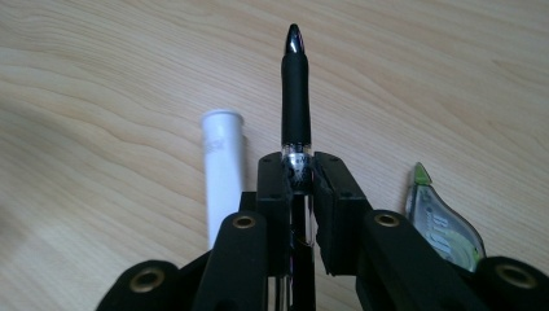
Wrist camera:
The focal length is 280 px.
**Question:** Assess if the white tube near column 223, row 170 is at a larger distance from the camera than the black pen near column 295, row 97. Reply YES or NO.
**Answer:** YES

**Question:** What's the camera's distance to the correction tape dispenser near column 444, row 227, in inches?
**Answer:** 5.5 in

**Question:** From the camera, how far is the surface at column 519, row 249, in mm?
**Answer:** 149 mm

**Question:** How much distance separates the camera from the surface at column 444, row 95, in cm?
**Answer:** 19.3 cm

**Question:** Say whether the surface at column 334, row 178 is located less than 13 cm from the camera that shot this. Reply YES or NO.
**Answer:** YES

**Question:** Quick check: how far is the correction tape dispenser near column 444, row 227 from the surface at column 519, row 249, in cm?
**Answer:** 4.8 cm

